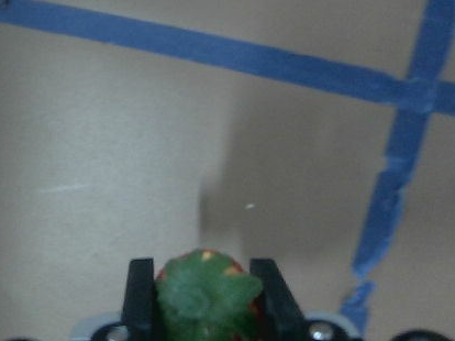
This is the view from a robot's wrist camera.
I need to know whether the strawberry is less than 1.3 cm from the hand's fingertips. No
